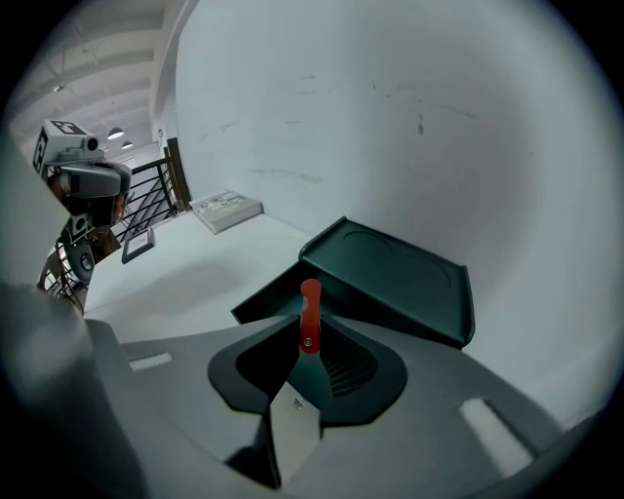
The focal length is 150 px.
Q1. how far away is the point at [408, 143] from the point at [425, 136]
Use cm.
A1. About 2.8 centimeters

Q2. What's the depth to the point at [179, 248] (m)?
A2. About 0.315 meters

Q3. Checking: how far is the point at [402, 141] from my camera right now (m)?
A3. About 0.172 meters

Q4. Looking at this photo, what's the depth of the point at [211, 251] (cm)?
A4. About 31.1 centimeters

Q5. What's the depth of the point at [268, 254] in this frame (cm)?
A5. About 31.6 centimeters

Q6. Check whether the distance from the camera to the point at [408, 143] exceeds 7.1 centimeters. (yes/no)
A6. Yes

